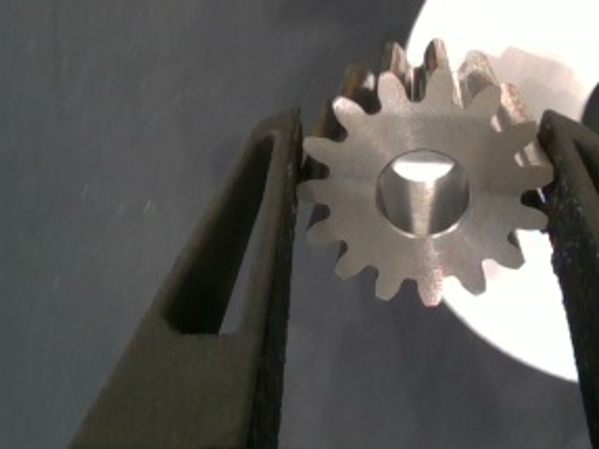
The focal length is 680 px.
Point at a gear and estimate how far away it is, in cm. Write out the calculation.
Pixel: (399, 220)
Edges: (334, 242), (520, 107)
Size in the image = √((520 - 334)² + (242 - 107)²) = 230 px
Actual size ≈ 3.9 cm
Depth = focal length × actual size / size in the image = 680 × 3.9 / 230 = 11.5 cm
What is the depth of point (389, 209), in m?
0.12
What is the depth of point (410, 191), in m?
0.12
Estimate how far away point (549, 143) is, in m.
0.11
